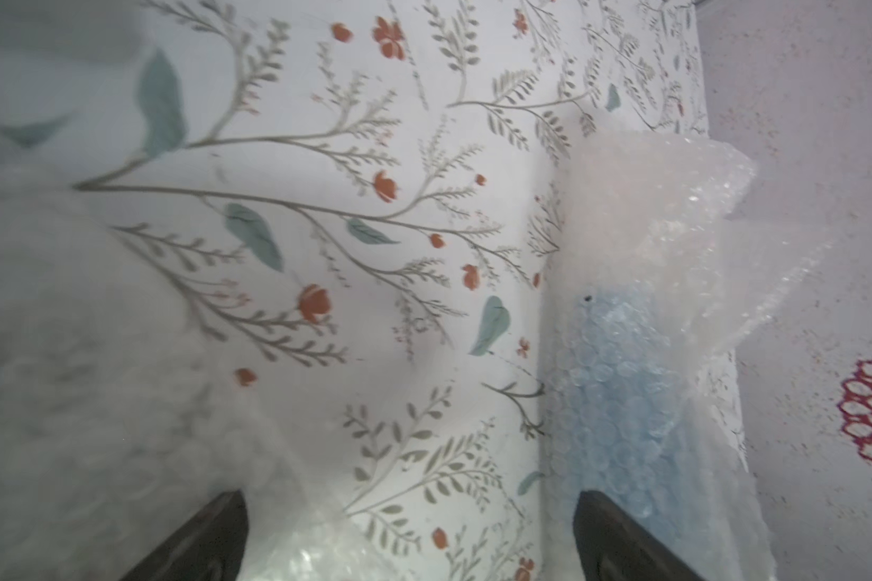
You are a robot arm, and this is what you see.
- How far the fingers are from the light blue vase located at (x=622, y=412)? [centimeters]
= 11.4
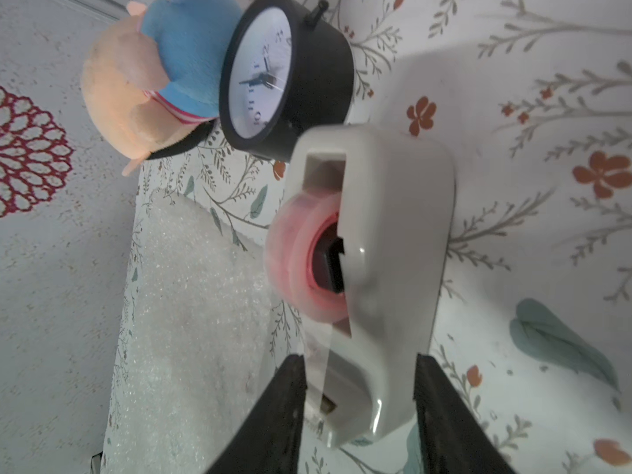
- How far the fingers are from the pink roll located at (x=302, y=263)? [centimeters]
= 3.9
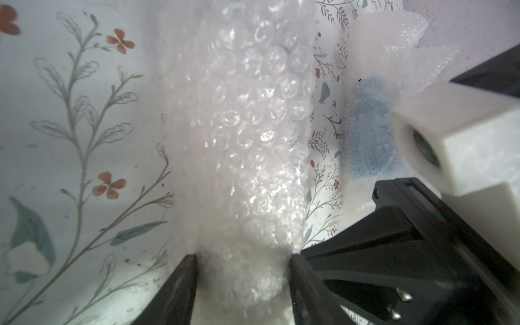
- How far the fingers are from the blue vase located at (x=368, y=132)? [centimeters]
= 21.8
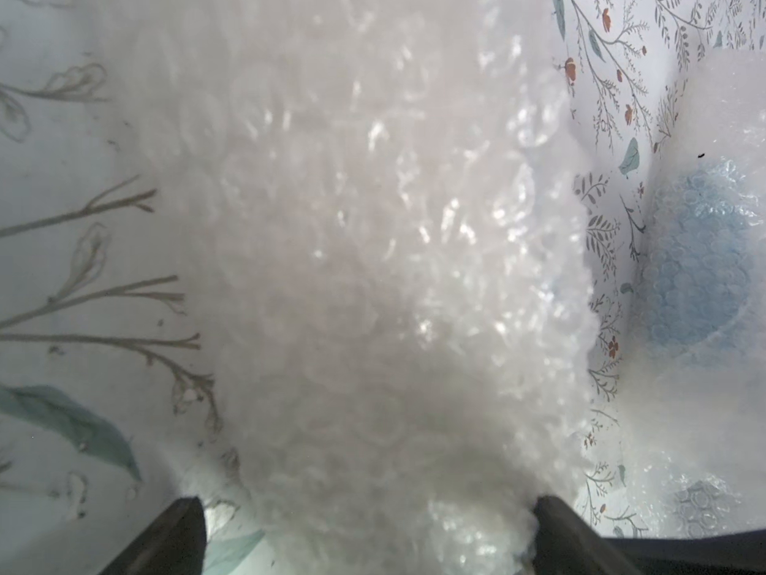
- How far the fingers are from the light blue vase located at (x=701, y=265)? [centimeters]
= 26.4
